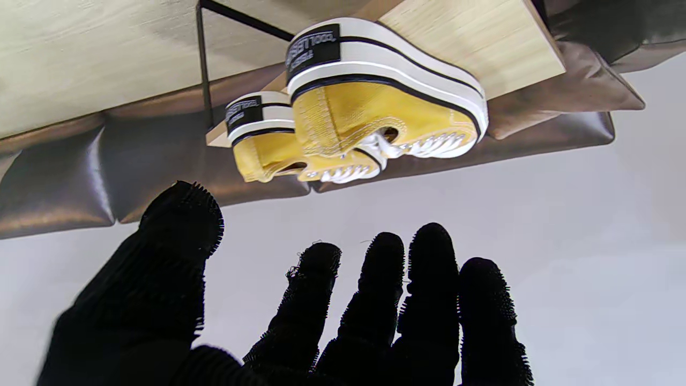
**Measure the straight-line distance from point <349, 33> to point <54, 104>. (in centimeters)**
62

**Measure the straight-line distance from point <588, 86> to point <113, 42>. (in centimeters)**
62

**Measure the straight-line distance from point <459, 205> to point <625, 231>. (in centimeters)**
20

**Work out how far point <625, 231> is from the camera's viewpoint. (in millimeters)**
360

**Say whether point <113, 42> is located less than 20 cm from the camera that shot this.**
no

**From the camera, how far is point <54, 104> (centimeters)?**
51

